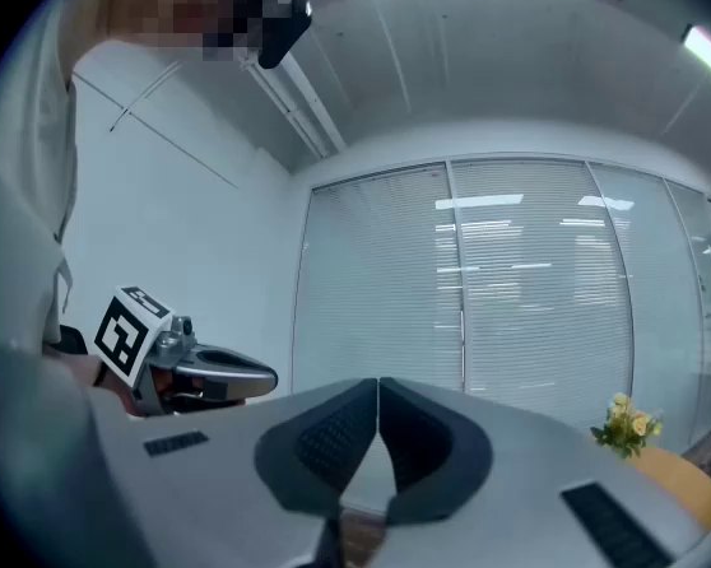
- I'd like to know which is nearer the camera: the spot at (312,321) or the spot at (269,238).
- The spot at (312,321) is in front.
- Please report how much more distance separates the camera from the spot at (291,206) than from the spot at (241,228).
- About 31cm further away.
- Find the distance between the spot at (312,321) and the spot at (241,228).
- They're about 80cm apart.
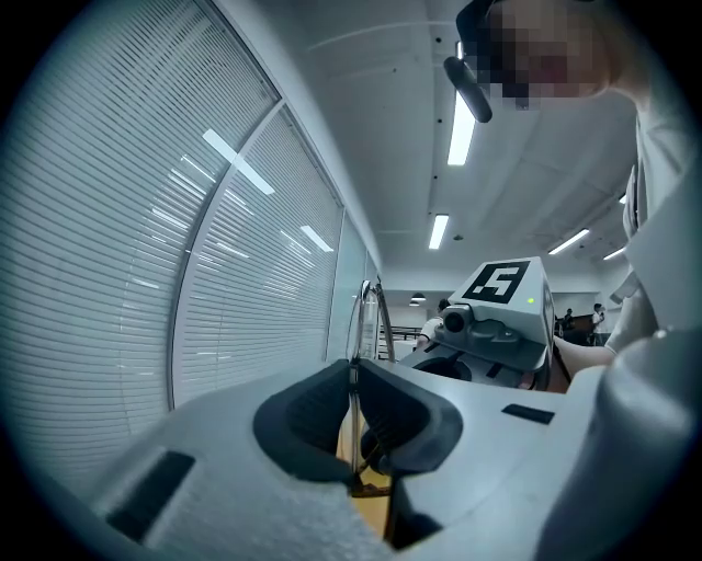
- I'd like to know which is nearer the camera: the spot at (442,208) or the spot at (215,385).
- The spot at (215,385) is in front.
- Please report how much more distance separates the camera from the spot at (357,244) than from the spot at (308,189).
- About 106cm further away.
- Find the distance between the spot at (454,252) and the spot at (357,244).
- They're about 322cm apart.
